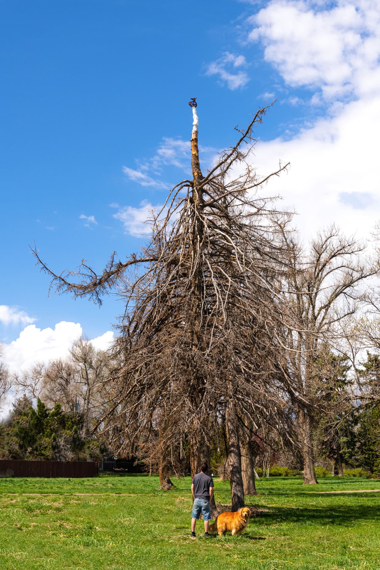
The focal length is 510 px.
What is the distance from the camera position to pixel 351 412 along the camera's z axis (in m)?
20.6

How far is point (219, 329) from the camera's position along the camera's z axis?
33.9 ft

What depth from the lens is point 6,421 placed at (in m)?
44.9

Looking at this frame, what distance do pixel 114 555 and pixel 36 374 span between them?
51.2 m

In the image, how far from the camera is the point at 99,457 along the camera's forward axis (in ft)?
131

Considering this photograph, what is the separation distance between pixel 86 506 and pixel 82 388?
40126 millimetres

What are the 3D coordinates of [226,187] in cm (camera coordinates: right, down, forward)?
(84, -226, 1186)

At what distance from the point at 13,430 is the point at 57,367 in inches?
652

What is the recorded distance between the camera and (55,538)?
893 centimetres

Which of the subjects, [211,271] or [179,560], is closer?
[179,560]

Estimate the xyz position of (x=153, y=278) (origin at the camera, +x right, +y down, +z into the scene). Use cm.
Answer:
(-82, -14, 1140)

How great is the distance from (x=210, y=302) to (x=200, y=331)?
1170 millimetres

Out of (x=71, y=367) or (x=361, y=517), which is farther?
(x=71, y=367)

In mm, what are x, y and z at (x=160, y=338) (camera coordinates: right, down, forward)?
(-629, 1147, 11039)

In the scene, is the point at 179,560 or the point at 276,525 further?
the point at 276,525

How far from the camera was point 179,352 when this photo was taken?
32.1 feet

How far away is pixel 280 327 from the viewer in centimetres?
1101

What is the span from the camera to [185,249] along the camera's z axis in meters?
12.2

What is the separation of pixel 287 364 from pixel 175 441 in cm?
288

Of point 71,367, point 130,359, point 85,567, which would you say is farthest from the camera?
point 71,367

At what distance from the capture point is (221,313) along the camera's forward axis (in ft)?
36.8

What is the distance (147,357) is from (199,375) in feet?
4.47

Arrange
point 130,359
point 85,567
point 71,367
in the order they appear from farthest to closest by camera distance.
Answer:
1. point 71,367
2. point 130,359
3. point 85,567
